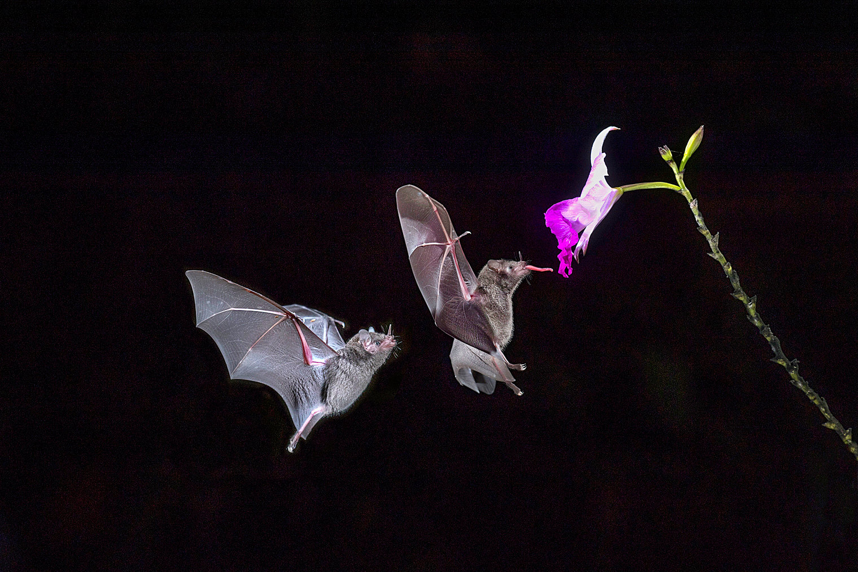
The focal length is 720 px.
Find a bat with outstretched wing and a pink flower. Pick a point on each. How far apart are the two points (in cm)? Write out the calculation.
Bat with outstretched wing: pixel (462, 291), depth: about 36.9 cm
Pink flower: pixel (582, 209), depth: about 32.8 cm
Offset in the image plane: about 6.5 cm
Depth offset = 36.9 - 32.8 = 4.1 cm
Distance = sqrt(offset in the image plane^2 + depth offset^2) = sqrt(6.5^2 + 4.1^2) = 7.7 cm
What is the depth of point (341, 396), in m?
0.379
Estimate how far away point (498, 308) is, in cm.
38.4
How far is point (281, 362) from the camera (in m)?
0.393
